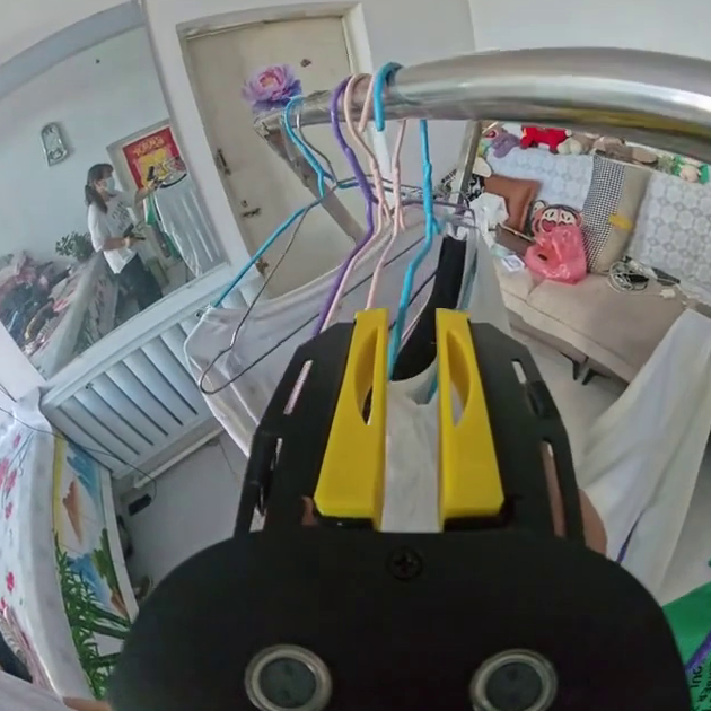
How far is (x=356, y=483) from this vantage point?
0.067 meters

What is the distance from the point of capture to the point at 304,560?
50 millimetres

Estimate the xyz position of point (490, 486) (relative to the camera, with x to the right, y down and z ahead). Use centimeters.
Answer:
(2.8, 2.9, 6.2)

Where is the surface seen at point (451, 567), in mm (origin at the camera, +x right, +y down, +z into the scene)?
(15, 36, 46)

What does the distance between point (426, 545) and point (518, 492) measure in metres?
0.025

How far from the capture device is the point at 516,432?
0.070 m

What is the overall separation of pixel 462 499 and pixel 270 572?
0.040 metres

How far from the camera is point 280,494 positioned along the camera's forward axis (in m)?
0.066

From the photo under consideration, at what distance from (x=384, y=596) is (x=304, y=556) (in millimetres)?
15

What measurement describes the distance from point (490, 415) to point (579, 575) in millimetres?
43

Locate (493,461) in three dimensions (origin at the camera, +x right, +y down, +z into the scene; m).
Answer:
(0.031, 0.024, 0.066)

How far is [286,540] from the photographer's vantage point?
5.2cm

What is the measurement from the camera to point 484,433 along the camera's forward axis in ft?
0.233

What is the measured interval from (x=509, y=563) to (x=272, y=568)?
40 mm

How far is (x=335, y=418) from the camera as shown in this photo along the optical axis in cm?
8.0

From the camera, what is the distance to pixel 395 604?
4.3 centimetres

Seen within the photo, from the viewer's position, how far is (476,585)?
1.69 inches
